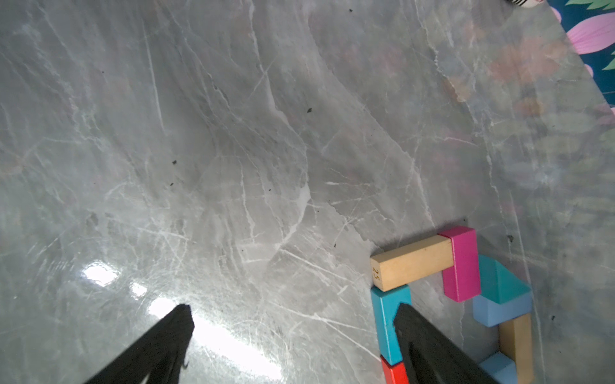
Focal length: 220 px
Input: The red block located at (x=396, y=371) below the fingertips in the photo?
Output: yes
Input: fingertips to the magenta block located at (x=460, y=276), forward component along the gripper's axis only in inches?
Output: 3.2
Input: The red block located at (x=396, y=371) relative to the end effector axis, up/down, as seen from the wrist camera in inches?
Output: down: 5.1
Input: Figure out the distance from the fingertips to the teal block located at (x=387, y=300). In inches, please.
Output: 4.7
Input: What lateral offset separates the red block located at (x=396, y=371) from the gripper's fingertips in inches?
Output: right: 3.3
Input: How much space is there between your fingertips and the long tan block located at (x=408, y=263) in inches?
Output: 5.1
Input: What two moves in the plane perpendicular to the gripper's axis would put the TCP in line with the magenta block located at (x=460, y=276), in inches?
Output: right: 5.8 / down: 2.6
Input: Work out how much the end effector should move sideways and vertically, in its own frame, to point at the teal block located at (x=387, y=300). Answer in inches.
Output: right: 2.9 / down: 2.8
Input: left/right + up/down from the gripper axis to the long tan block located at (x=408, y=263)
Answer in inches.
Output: right: 3.7 / down: 1.8
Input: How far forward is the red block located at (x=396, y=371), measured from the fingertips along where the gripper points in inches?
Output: 1.6
